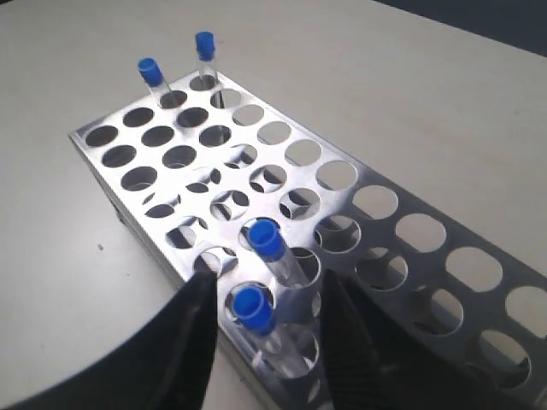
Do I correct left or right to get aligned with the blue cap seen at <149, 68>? I'd say left.
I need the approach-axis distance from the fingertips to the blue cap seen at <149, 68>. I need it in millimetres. Close to 162 mm.
